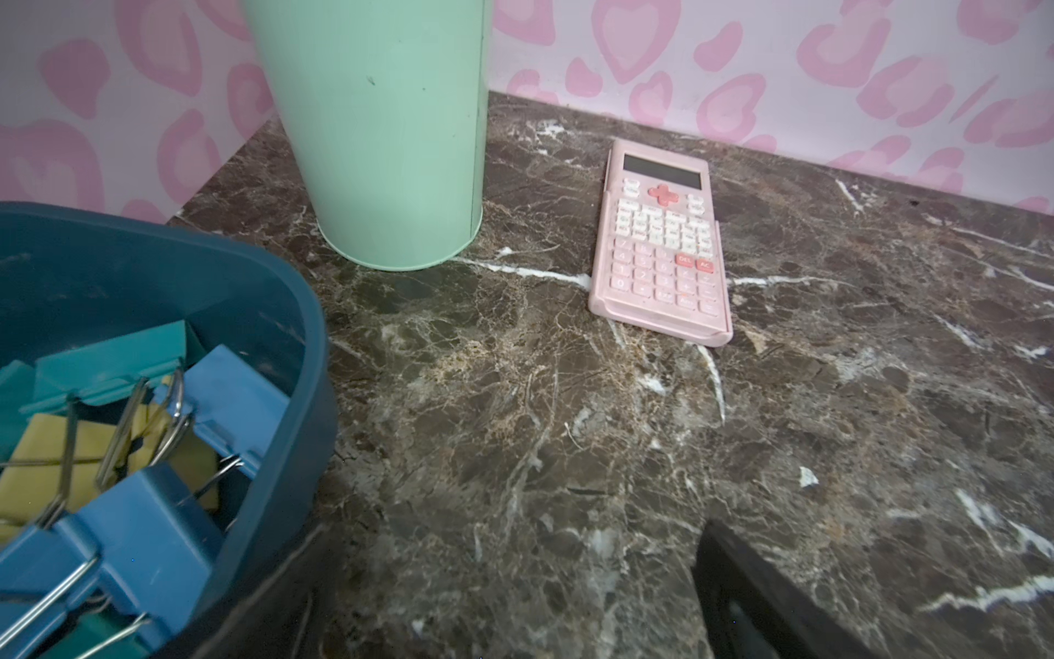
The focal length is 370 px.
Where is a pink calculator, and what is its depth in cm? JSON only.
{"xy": [662, 245], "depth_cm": 23.3}
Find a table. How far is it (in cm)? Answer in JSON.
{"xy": [571, 456], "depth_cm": 17.3}
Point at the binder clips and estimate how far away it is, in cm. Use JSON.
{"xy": [143, 412], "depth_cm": 14.6}
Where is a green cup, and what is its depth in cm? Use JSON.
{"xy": [387, 142], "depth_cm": 15.5}
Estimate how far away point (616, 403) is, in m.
0.19
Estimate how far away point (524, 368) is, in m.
0.19
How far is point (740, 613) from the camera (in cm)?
8.0
